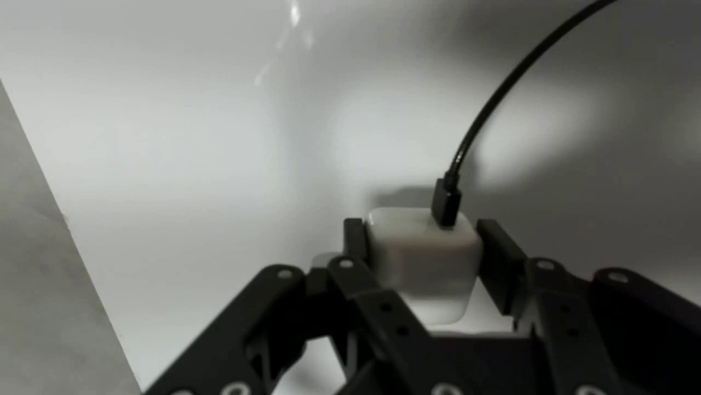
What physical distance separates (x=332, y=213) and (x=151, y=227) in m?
0.091

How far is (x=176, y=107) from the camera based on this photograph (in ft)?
0.568

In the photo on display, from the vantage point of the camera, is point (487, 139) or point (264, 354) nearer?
point (264, 354)

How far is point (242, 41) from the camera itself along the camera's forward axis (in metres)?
0.162

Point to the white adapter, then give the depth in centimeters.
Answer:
(424,268), 15.6 centimeters

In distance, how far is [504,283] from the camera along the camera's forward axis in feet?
0.456

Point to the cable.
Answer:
(486, 112)

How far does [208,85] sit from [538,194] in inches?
6.57

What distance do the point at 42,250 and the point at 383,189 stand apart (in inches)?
7.00

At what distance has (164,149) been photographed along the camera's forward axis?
0.598ft

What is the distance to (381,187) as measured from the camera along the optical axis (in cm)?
19.9

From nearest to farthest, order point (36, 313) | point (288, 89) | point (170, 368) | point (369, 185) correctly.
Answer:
point (170, 368) → point (288, 89) → point (369, 185) → point (36, 313)

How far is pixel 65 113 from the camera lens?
0.171 meters

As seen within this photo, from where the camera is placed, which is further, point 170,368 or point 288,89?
point 288,89

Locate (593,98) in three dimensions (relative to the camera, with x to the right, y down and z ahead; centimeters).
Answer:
(11.0, -4.6, 18.2)

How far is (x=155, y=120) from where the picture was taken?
175 mm

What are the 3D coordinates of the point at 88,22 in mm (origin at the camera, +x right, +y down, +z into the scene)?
(-101, -68, 155)

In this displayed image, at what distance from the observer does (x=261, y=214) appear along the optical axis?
0.663 feet

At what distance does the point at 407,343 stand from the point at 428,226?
0.082 metres
